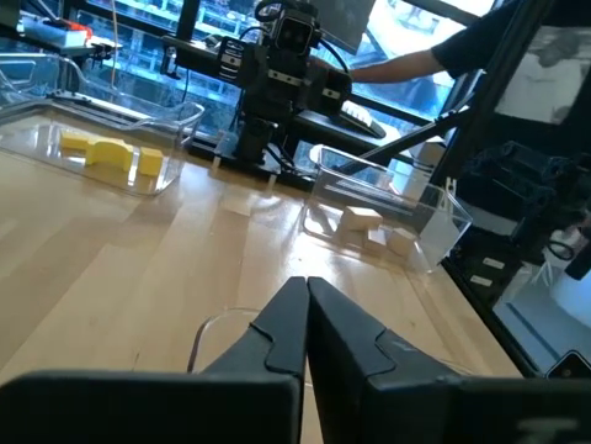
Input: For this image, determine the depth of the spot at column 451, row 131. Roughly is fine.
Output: The depth is 30 in.
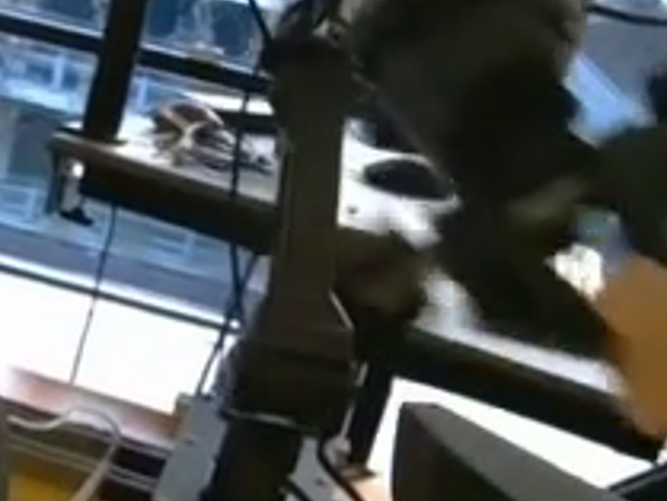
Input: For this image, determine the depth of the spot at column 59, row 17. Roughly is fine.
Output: The depth is 136 in.
